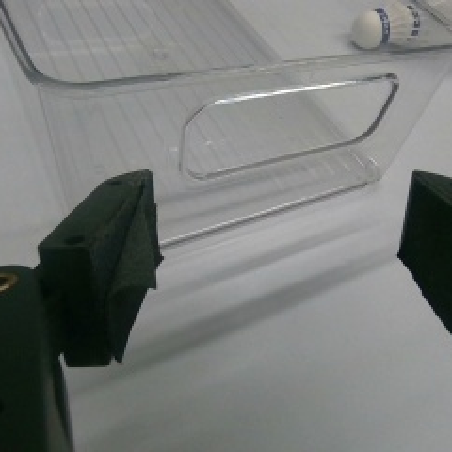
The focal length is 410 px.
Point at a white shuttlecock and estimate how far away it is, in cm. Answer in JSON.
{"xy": [387, 23], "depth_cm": 29.2}
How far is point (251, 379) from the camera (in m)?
0.142
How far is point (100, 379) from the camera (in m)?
0.130
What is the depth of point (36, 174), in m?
0.173
